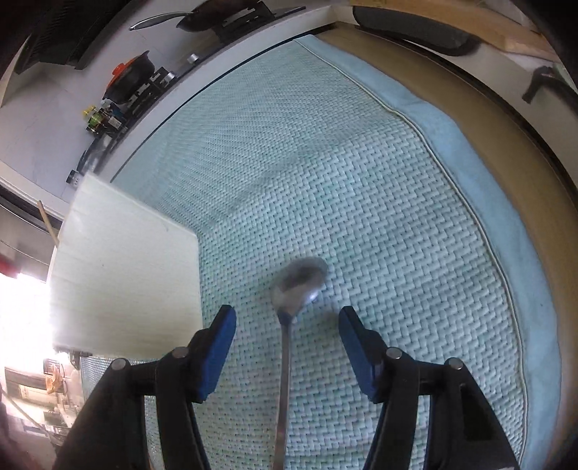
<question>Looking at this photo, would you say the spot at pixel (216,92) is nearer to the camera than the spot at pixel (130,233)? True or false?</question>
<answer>false</answer>
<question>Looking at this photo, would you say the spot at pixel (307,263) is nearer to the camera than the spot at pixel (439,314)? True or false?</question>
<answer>false</answer>
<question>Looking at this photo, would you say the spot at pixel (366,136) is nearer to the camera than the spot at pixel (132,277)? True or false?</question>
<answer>false</answer>
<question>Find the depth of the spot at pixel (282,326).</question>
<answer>roughly 134 mm</answer>
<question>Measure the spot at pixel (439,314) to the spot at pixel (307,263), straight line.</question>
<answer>roughly 88 mm</answer>
